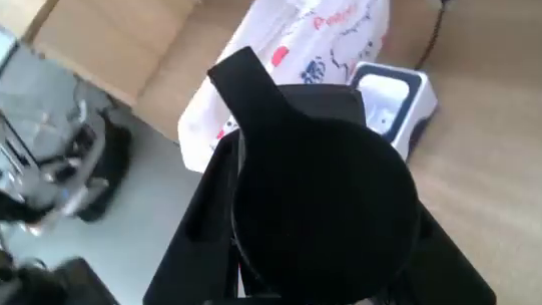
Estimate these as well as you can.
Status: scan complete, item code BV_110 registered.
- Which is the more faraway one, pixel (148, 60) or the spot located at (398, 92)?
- Pixel (148, 60)
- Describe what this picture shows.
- A large black round part with a tab fills the middle of the view, above a light wooden surface holding a white item with red and blue markings and a white device with a dark-edged recess, with a grey floor at the left.
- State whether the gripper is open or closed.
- Can't tell from this view.
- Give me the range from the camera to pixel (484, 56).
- Approximately 406 millimetres
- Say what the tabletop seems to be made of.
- The tabletop seems to be made of light-coloured wood or a wood-look material.
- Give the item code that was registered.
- BV_110
